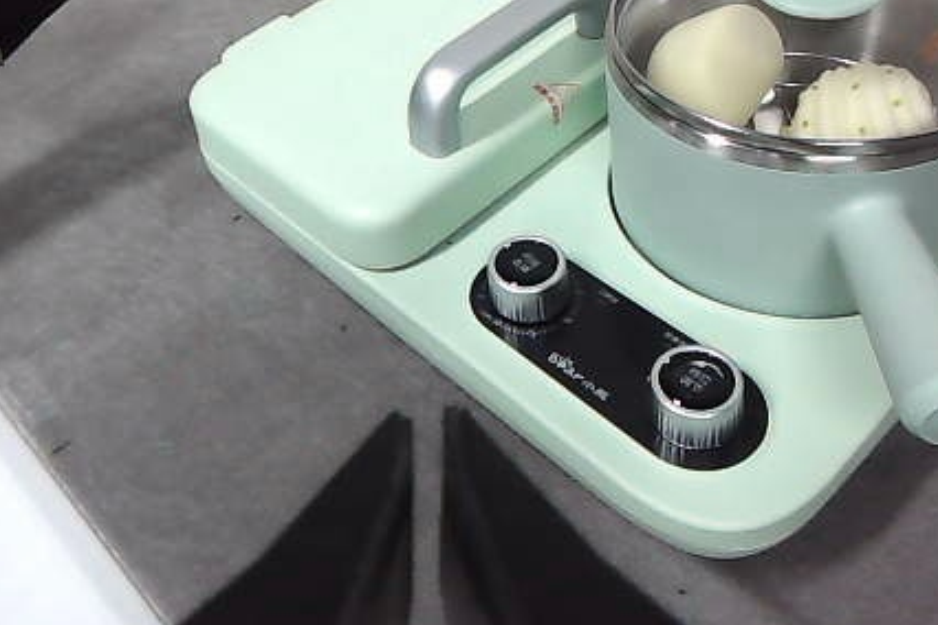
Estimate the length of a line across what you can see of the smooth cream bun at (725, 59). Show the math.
Actual span ≈ 4.9 cm
Opposite edges: (669, 31), (773, 83)
Span in the image = √((773 − 669)² + (83 − 31)²) = 116 px
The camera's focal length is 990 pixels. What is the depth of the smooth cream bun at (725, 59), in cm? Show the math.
Distance = focal length × actual span ÷ span in the image = 990 × 4.9 ÷ 116 = 41.8 cm
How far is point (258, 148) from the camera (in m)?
0.472
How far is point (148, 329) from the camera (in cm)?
51.5
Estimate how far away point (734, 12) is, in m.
0.425
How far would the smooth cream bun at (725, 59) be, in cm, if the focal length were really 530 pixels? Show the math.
Distance = focal length × actual span ÷ span in the image = 530 × 4.9 ÷ 116 = 22.4 cm
